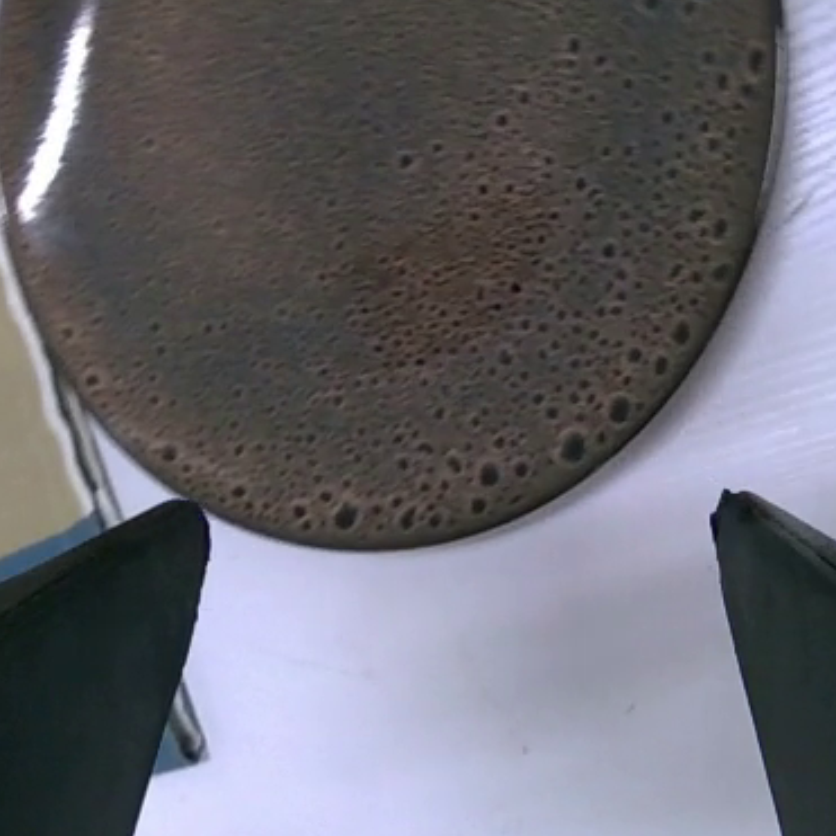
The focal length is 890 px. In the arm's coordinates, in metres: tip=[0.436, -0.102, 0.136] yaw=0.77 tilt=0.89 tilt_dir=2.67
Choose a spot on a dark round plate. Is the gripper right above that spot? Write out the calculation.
Dark round plate: at (384, 145)
Going straight down, the gripper lands at: (590, 461)
Offset right in the image ~ -0.061 m
Offset up in the image ~ 0.087 m
Image right, in the arm's axes = (cos(yaw), sin(yaw)) = (cos(0.77), sin(0.77)) = (0.718, 0.696)
Image up, in the arm's axes = (-sin(yaw), cos(yaw)) = (-0.696, 0.718)
Move = offset right * image right + offset up * image up = -0.061 * (0.718, 0.696) + 0.087 * (-0.696, 0.718) = (-0.104, 0.020) m
New position = tip + move = (0.436, -0.102) + (-0.104, 0.020) = (0.332, -0.082) m
Length of the move = sqrt((-0.104)**2 + 0.020**2) = 0.106 m
Lined up (within 0.02 m)? 0.106 >= 0.02, so no
